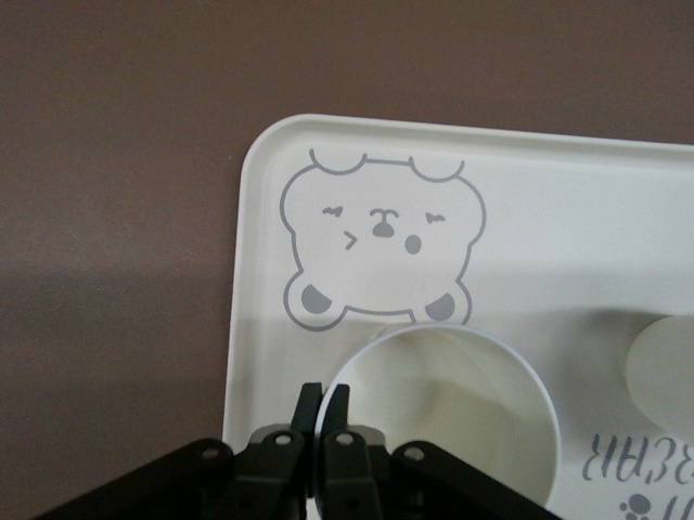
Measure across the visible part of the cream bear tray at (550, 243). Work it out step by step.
True size ≈ 20.6 cm
Opposite edges: (233, 299), (637, 333)
Apparent size = √((637 − 233)² + (333 − 299)²) = 405 px
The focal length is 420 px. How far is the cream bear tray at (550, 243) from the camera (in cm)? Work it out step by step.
Depth = focal length × true size / apparent size = 420 × 20.6 / 405 = 21.4 cm
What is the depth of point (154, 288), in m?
0.209
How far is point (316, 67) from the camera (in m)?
0.216
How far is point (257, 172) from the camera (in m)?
0.206
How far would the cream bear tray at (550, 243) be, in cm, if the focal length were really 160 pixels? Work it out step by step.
Depth = focal length × true size / apparent size = 160 × 20.6 / 405 = 8.1 cm
